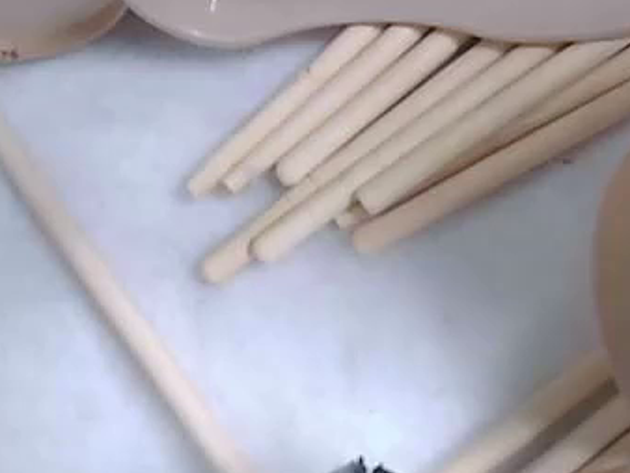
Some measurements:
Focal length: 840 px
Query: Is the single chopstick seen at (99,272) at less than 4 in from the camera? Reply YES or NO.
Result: NO
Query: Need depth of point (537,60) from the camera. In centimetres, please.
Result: 15.3 cm from the camera.
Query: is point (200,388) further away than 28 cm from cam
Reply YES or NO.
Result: NO
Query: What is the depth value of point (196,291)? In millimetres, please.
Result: 158 mm or so.
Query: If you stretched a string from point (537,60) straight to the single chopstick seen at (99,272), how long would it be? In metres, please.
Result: About 0.090 m.
